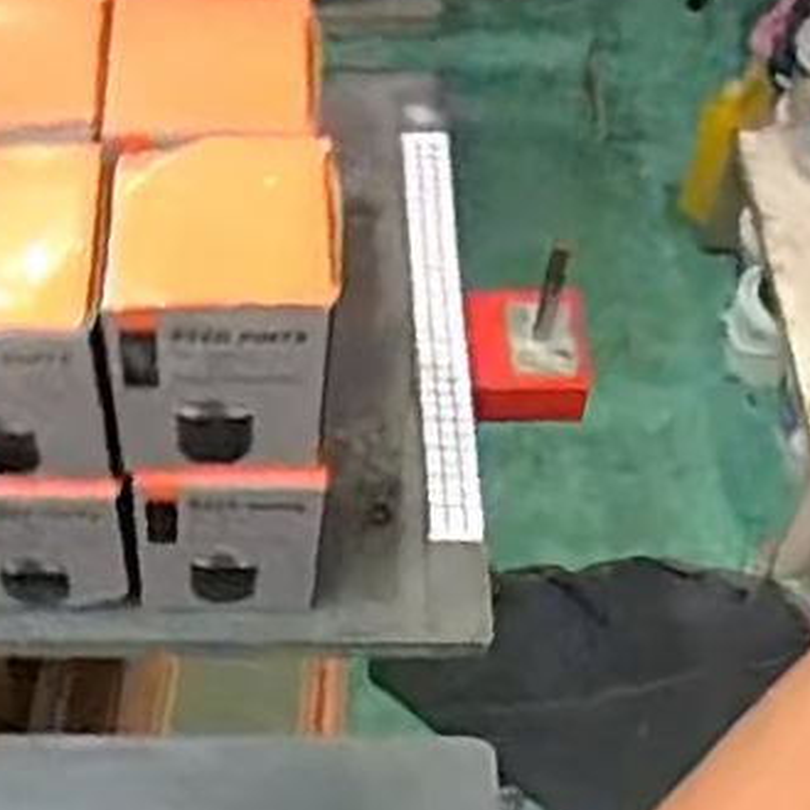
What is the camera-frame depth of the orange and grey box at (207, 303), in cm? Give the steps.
Edge pixels: (220, 136), (220, 465)
Physical size across the view ≈ 14.2 cm
Size in pixels = 465 - 136 = 329 px
Focal length ≈ 1430 px
Distance from the camera = focal length * physical size / size in pixels = 1430 * 14.2 / 329 = 61.7 cm
